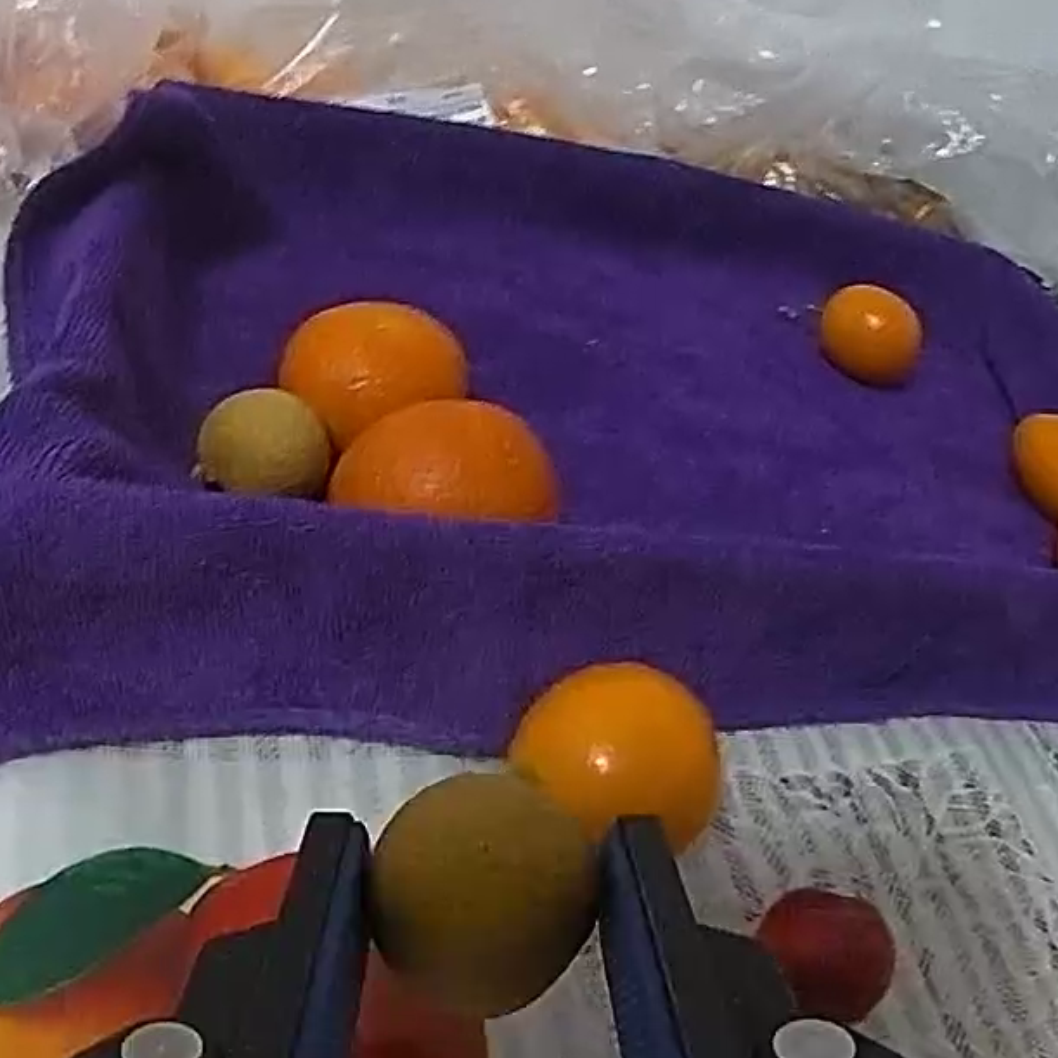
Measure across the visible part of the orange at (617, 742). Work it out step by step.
True size ≈ 3.3 cm
Edge pixels: (550, 687), (711, 819)
Apparent size = √((711 − 550)² + (819 − 687)²) = 208 px
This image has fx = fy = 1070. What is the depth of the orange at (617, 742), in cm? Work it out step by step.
Distance from the camera = focal length × true size ÷ apparent size = 1070 × 3.3 ÷ 208 = 17.0 cm
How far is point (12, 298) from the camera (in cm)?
22.1
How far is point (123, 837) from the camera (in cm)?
15.4
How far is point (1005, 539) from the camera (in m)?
0.28
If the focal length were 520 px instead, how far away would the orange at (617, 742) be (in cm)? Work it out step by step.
Distance from the camera = focal length × true size ÷ apparent size = 520 × 3.3 ÷ 208 = 8.2 cm
